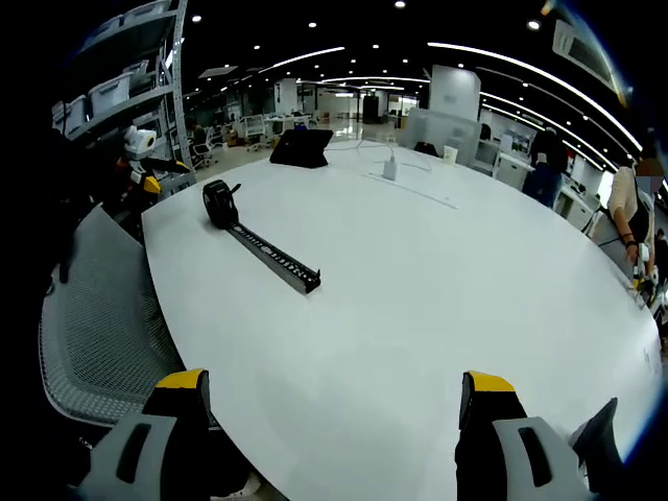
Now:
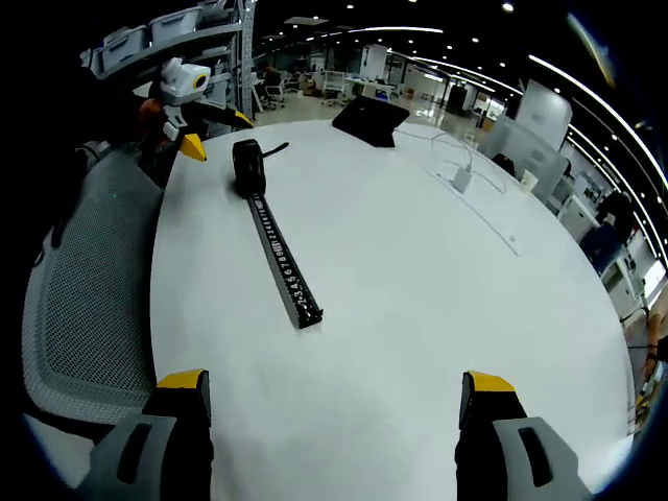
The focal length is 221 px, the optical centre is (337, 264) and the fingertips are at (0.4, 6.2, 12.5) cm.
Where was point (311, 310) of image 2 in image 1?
[311, 276]
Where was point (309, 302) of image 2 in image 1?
[306, 272]
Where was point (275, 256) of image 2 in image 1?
[268, 255]
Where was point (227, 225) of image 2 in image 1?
[216, 249]
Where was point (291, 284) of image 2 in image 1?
[288, 266]
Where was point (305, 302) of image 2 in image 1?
[303, 273]
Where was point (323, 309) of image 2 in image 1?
[318, 271]
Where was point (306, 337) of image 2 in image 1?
[312, 298]
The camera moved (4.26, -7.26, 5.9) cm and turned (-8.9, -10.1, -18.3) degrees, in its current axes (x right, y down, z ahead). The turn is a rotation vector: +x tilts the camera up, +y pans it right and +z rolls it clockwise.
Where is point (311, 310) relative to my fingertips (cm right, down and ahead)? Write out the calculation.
Match in image 1: (311, 276)
Lens distortion: small
Without the rotation = (311, 276) rotated by (8.9, 10.1, 18.3) degrees = (352, 240)
Disparity in y = 240 − 310 = -70 px
Pixels from centre = 240 − 264 = -24 px
Depth = (focal length × move down − pixels from centre × move ahead) / disparity = (221 × (-7.26) − (-24) × 5.9) / (-70) = (-1604.46 − (-141.6)) / (-70) = -1462.86 / (-70) = 20.9 cm
Right of the camera = (x − centre x) × depth / focal length = (311 − 337) × 20.9 / 221 = -2.5 cm
Down from the camera = (y − centre y) × depth / focal length = (310 − 264) × 20.9 / 221 = 4.4 cm
From the fingertips = (right, down, depth) − fingertips = (-2.5, 4.4, 20.9) − (0.4, 6.2, 12.5) = (-2.9, -1.8, 8.4) cm
If I closed now, would that point be between the fingertips? no
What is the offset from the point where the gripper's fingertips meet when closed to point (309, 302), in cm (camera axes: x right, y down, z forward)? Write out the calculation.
Match in image 1: (306, 272)
Lens distortion: small
Without the rotation = (306, 272) rotated by (8.9, 10.1, 18.3) degrees = (349, 234)
Disparity in y = 234 − 302 = -68 px
Pixels from centre = 234 − 264 = -30 px
Depth = (focal length × move down − pixels from centre × move ahead) / disparity = (221 × (-7.26) − (-30) × 5.9) / (-68) = (-1604.46 − (-177)) / (-68) = -1427.46 / (-68) = 21.0 cm
Right of the camera = (x − centre x) × depth / focal length = (309 − 337) × 21.0 / 221 = -2.7 cm
Down from the camera = (y − centre y) × depth / focal length = (302 − 264) × 21.0 / 221 = 3.6 cm
From the fingertips = (right, down, depth) − fingertips = (-2.7, 3.6, 21.0) − (0.4, 6.2, 12.5) = (-3.1, -2.6, 8.5) cm
If I closed now, would that point be between the fingertips? no
